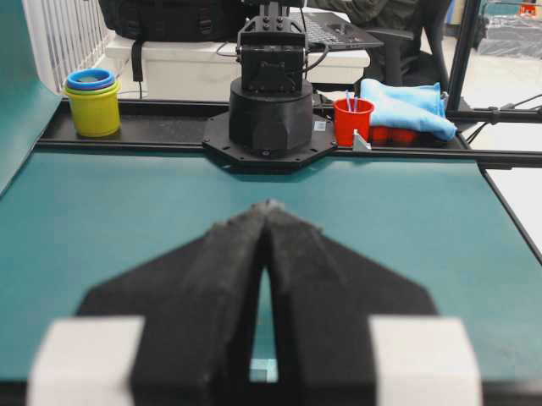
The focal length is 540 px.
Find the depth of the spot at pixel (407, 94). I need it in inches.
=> Close to 37.3 inches.
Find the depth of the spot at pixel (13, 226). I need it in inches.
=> Close to 26.3 inches.
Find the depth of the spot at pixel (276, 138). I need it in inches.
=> Close to 29.7 inches.
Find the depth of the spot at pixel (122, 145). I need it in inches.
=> Close to 33.1 inches.
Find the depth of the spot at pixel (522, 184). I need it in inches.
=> Close to 31.4 inches.
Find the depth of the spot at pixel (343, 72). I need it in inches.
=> Close to 47.4 inches.
